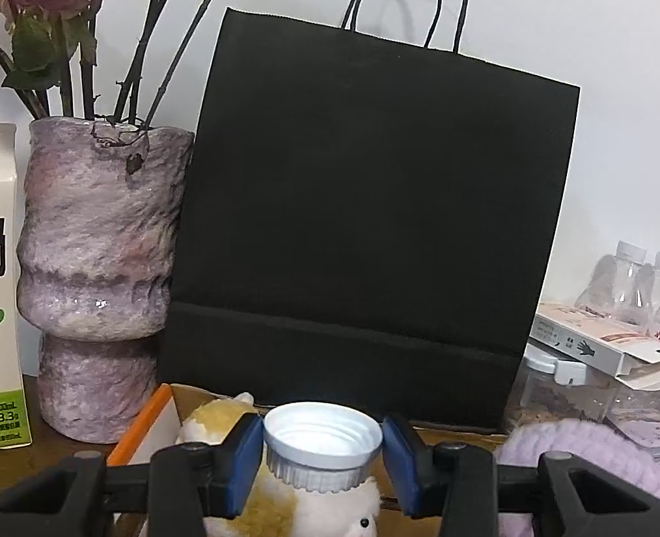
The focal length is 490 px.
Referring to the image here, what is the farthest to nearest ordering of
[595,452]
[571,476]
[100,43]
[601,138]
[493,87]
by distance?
[601,138] → [100,43] → [493,87] → [595,452] → [571,476]

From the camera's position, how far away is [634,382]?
0.303 metres

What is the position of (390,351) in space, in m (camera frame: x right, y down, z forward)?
(0.041, 0.056, 0.323)

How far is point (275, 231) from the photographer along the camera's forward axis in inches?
12.09

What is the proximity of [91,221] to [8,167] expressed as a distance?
7.0cm

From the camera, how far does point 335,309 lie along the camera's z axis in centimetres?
31.9

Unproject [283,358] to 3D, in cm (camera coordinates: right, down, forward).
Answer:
(-3.1, 5.9, 31.9)

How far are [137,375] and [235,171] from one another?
0.541 feet

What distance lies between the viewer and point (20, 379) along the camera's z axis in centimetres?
28.5

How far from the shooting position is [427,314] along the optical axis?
32.2 cm

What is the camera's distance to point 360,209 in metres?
0.308

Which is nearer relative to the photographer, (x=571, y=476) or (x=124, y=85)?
(x=571, y=476)

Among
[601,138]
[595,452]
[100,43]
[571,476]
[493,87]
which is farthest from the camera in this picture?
[601,138]

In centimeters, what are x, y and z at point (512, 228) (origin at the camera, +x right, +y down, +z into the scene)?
(12.2, -2.8, 30.9)

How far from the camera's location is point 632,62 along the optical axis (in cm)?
40.5

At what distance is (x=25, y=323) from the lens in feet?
1.056

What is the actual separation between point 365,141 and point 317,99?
4.0 centimetres

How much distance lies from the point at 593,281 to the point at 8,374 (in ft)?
1.730

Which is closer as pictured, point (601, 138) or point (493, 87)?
point (493, 87)

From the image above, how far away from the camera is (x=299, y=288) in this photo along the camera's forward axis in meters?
0.315

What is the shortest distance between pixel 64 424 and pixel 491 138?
369mm

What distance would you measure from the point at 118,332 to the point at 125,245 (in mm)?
58

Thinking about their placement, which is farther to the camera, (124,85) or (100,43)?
(100,43)
